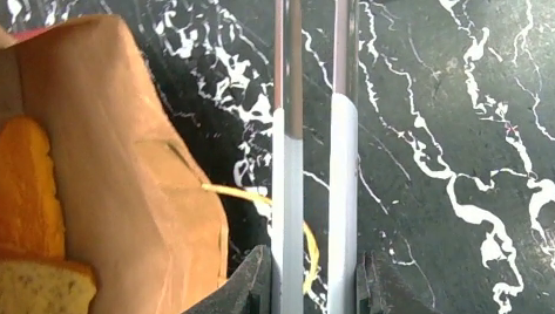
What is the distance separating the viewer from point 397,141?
1.123 ft

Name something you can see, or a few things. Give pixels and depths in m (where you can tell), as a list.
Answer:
- bag (121,150): 0.396 m
- long orange bread (22,185)
- tan slice (26,295): 0.488 m

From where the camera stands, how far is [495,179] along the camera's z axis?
31.1cm

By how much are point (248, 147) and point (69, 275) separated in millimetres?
208

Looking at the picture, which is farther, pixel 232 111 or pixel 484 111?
pixel 232 111

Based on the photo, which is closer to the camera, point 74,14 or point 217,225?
point 217,225

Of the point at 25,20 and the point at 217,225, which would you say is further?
the point at 25,20

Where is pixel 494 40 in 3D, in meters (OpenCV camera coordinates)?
(0.134, -0.072, 0.304)

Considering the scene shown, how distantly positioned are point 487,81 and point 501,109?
0.020 meters

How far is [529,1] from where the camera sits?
292mm

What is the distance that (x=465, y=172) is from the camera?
0.320 metres

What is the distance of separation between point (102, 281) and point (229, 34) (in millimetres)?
246

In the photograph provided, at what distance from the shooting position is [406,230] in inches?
13.58

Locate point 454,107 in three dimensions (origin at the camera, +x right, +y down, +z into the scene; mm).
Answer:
(115, -32, 320)

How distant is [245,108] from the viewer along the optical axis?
402 mm

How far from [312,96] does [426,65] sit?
8.5 centimetres

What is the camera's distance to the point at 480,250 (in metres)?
0.319

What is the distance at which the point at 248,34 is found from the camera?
0.394m
